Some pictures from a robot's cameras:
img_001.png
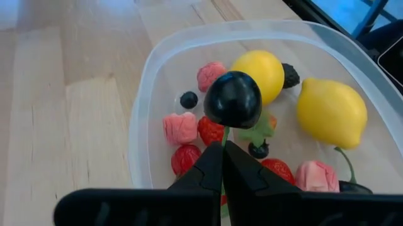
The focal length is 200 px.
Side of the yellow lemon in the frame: right.
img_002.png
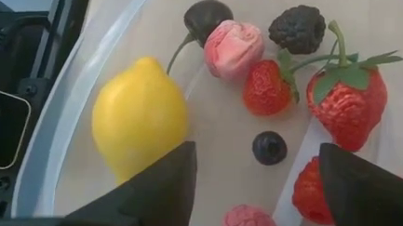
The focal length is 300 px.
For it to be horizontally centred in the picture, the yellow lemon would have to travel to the right.
